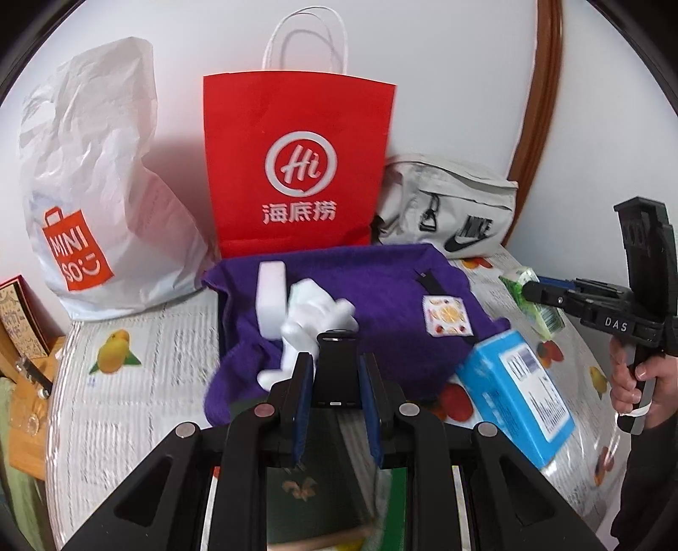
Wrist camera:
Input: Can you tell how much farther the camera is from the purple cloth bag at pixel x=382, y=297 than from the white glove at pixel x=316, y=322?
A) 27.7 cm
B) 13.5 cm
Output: B
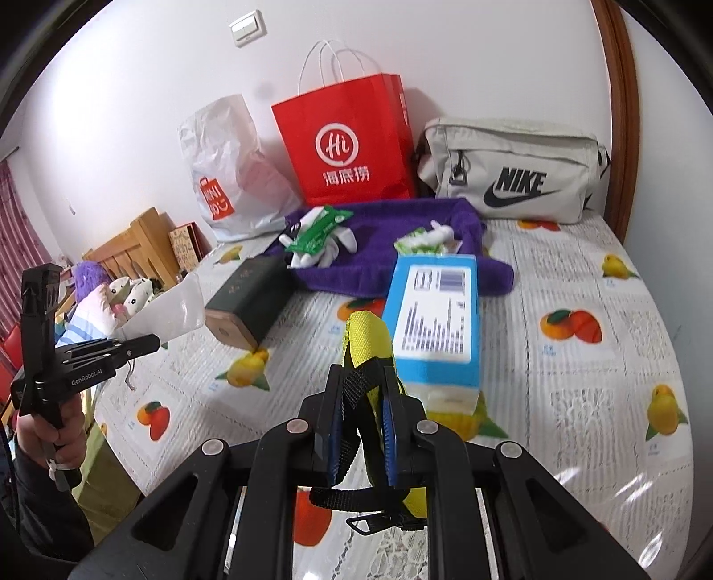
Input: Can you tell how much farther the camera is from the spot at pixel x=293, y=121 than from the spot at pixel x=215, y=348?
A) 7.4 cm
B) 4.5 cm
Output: A
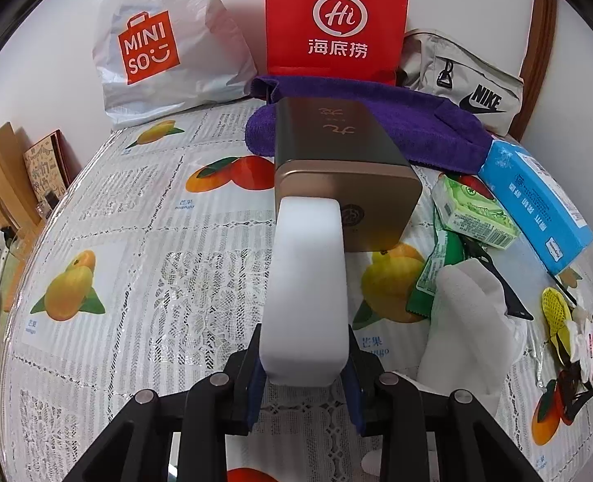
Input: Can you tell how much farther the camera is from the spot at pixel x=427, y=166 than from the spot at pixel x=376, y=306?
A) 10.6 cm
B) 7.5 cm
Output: A
